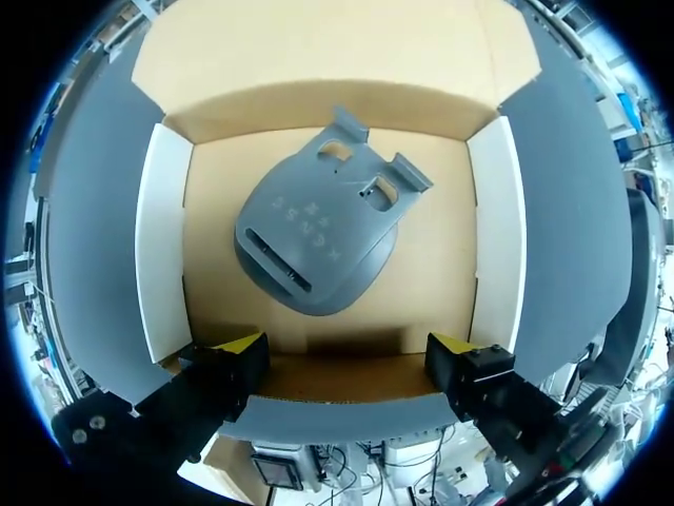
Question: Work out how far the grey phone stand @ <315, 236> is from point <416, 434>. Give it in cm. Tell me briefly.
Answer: It comes to 16.9 centimetres.

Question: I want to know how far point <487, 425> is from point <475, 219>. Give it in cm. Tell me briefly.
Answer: The distance is about 11.4 centimetres.

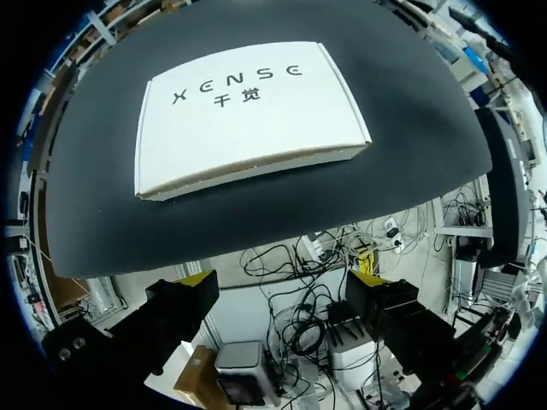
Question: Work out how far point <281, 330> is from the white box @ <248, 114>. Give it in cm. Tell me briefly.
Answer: It comes to 93.4 centimetres.

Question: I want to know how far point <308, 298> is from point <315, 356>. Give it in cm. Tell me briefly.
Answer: The distance is about 38.6 centimetres.

